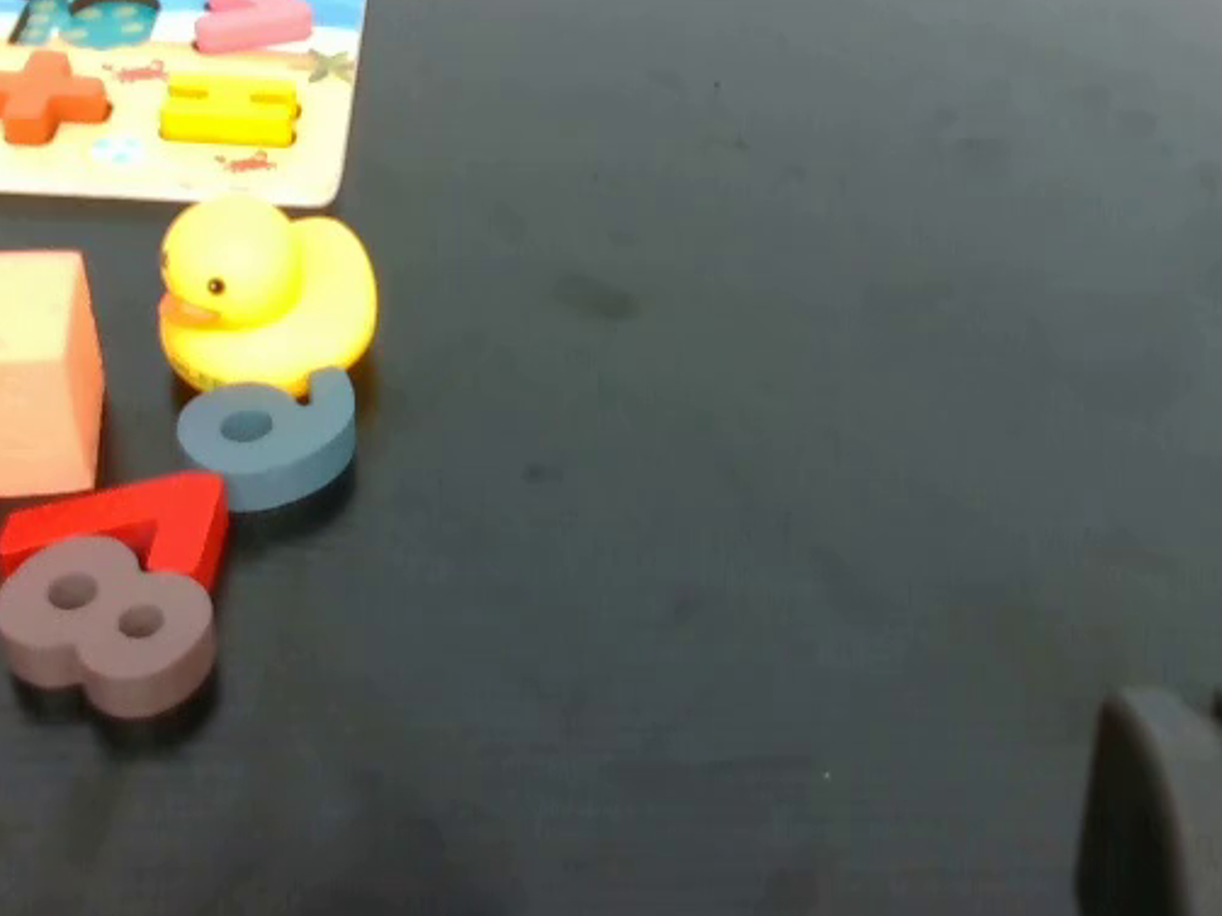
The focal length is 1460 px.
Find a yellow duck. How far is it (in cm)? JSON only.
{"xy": [268, 304], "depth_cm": 29.3}
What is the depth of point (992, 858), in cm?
24.7
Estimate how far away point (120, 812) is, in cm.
23.7
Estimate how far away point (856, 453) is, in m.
0.313
